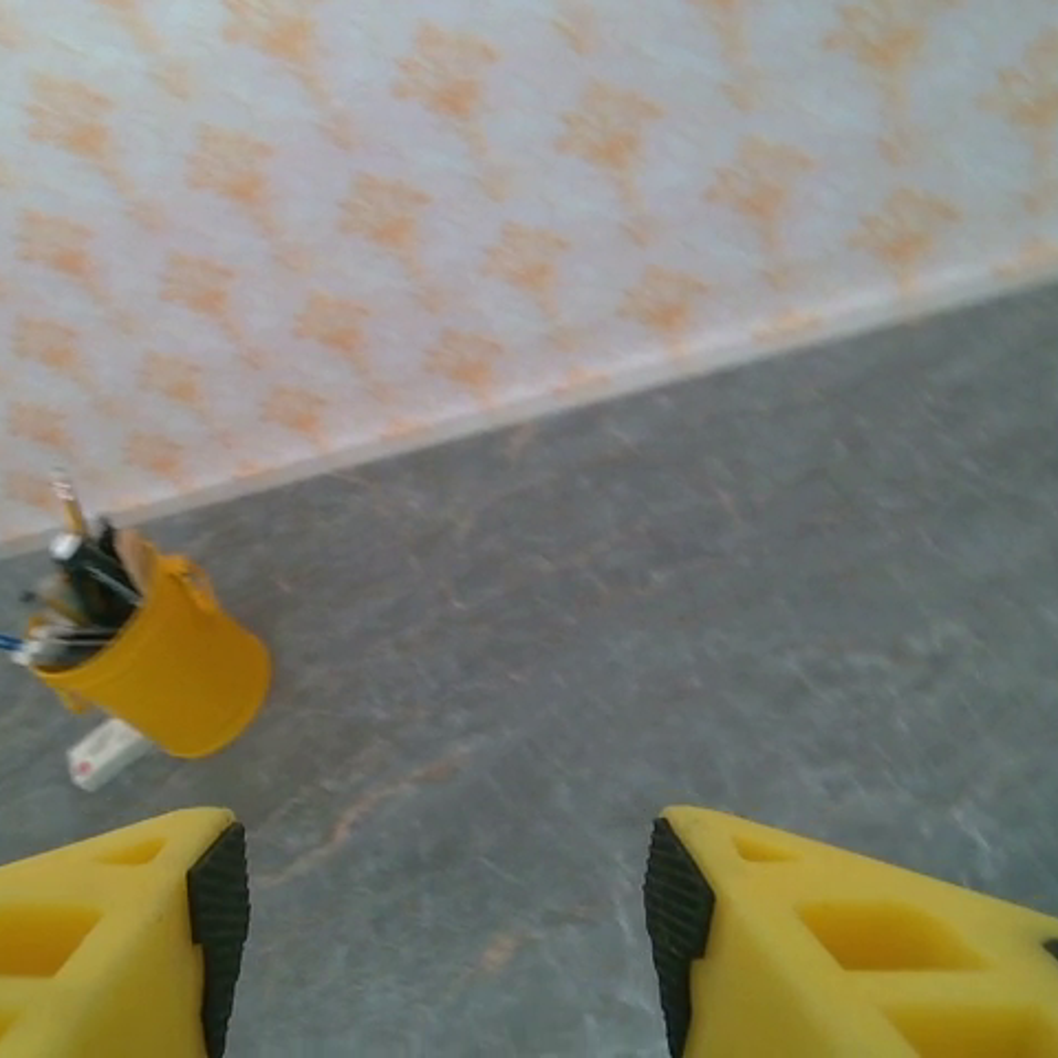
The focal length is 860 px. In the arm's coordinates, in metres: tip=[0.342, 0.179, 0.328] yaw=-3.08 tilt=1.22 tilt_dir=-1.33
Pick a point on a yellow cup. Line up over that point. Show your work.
Yellow cup: at (181, 673)
Where the gripper would land: below the picture
Offset right in the picture ≈ -0.285 m
Offset up in the picture ≈ 0.233 m
Picture right, in the arm's axes = (cos(yaw), sin(yaw)) = (cos(-3.08), sin(-3.08)) = (-0.998, -0.062)
Picture up, in the arm's axes = (-sin(yaw), cos(yaw)) = (0.062, -0.998)
Move = offset right × picture right + offset up × picture up = -0.285 × (-0.998, -0.062) + 0.233 × (0.062, -0.998) = (0.299, -0.215) m
Target = tip + move = (0.342, 0.179) + (0.299, -0.215) = (0.641, -0.036) m
Distance to move = √(0.299² + (-0.215)²) = 0.368 m
Lined up before the move (within 0.02 m)? 0.368 ≥ 0.02, so no
